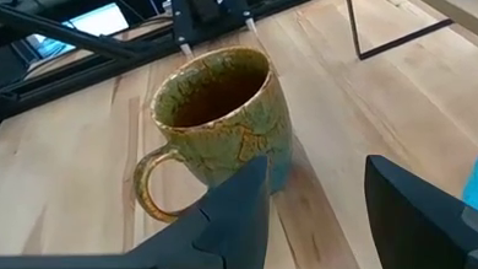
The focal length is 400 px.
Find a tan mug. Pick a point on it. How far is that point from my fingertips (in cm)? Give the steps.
Where the fingertips would meet: pixel (323, 170), depth ≈ 10.9 cm
Tan mug: pixel (222, 128), depth ≈ 27.9 cm
Forward = object depth - fingertip depth = 27.9 - 10.9 = 17.0 cm
Right of the fingertips ≈ -5.4 cm
Down from the fingertips ≈ -0.1 cm
Distance = √(forward² + right² + down²) = √(17.0² + (-5.4)² + (-0.1)²) = 17.8 cm
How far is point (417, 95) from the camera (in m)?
0.413
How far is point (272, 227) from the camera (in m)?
0.336
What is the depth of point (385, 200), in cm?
8.8
